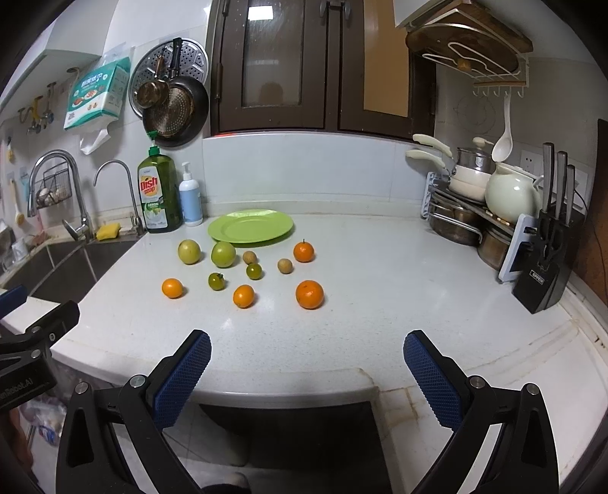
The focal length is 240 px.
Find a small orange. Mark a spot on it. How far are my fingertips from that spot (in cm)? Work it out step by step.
Where the fingertips would meet: pixel (308, 326), depth ≈ 12.9 cm
Small orange: pixel (309, 292), depth ≈ 33.7 cm
Forward = object depth - fingertip depth = 33.7 - 12.9 = 20.8 cm
Right of the fingertips ≈ 0.2 cm
Down from the fingertips ≈ 0.8 cm
Straight-line distance = √(forward² + right² + down²) = √(20.8² + 0.2² + 0.8²) = 20.8 cm
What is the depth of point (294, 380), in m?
0.242
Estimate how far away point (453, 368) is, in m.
0.070
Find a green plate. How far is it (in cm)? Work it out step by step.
Location: (250, 225)
Opposite edges: (208, 229), (293, 223)
Span in the image = √((293 - 208)² + (229 - 223)²) = 85 px
True span ≈ 22.3 cm
Distance from the camera = focal length × true span / span in the image = 240 × 22.3 / 85 = 63.0 cm
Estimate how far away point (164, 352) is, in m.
0.255
